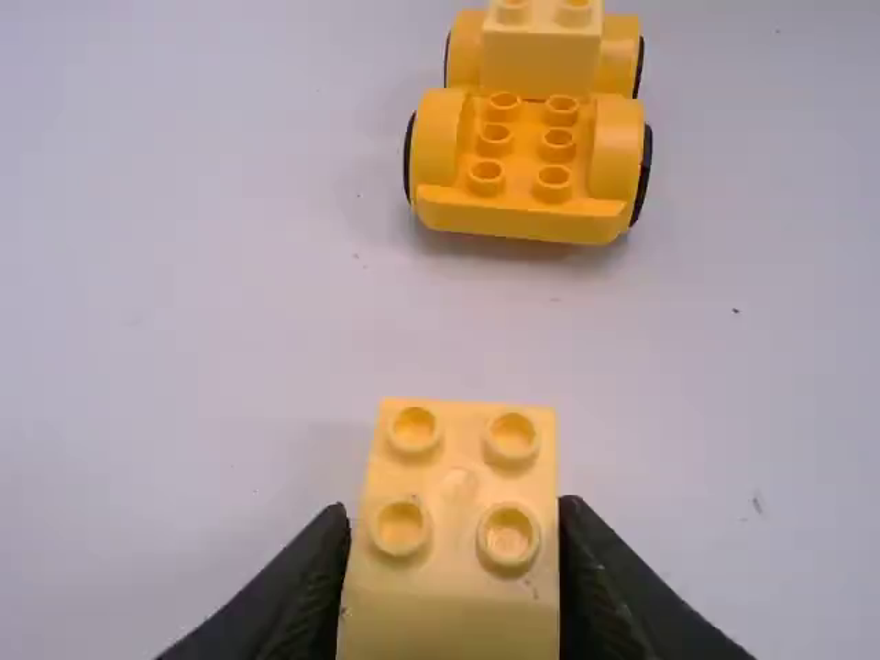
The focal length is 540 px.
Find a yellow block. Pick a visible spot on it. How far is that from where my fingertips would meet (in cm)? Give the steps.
Where the fingertips would meet: at (454, 530), depth ≈ 9.5 cm
Yellow block: at (502, 164), depth ≈ 13.7 cm
Forward = object depth − fingertip depth = 13.7 − 9.5 = 4.2 cm
Right of the fingertips ≈ 1.2 cm
Down from the fingertips ≈ -7.8 cm
Straight-line distance = √(forward² + right² + down²) = √(4.2² + 1.2² + (-7.8)²) = 8.9 cm
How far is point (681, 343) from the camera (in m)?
0.128
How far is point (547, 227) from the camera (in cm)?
13.1
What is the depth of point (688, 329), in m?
0.130
